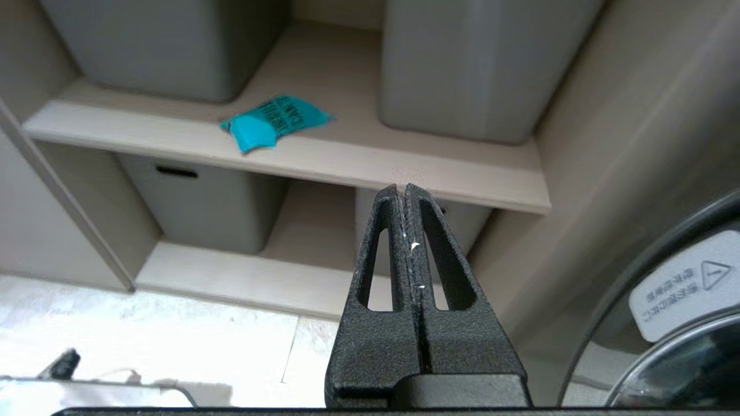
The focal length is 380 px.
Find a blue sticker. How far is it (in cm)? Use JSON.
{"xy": [284, 114], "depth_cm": 53.0}
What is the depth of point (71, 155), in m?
0.573
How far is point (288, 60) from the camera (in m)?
0.664
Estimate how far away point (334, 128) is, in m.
0.556
